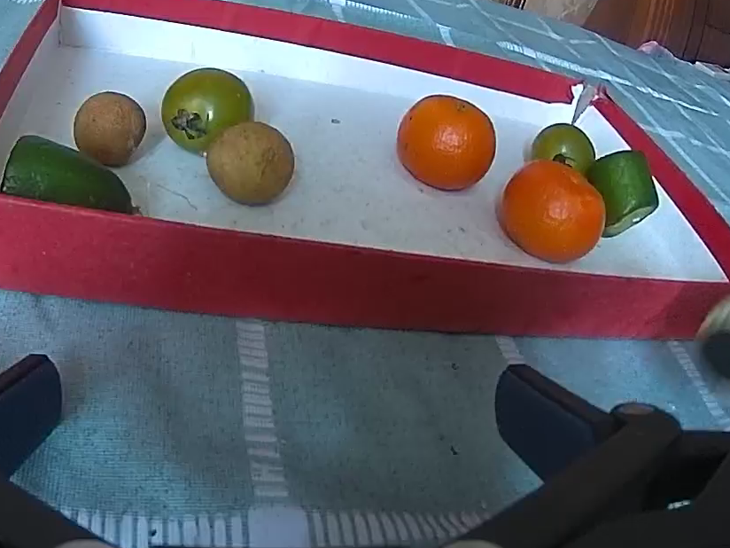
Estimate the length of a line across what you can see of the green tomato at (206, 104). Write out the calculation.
Physical span ≈ 3.4 cm
Edges: (166, 132), (241, 80)
Apparent span = √((241 - 166)² + (132 - 80)²) = 91 px
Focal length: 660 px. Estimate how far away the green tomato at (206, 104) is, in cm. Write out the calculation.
Distance = focal length × physical span / apparent span = 660 × 3.4 / 91 = 24.7 cm
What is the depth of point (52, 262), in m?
0.17
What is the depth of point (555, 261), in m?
0.25
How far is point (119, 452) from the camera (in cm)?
14.3
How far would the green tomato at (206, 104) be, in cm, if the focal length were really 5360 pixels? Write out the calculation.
Distance = focal length × physical span / apparent span = 5360 × 3.4 / 91 = 200.3 cm
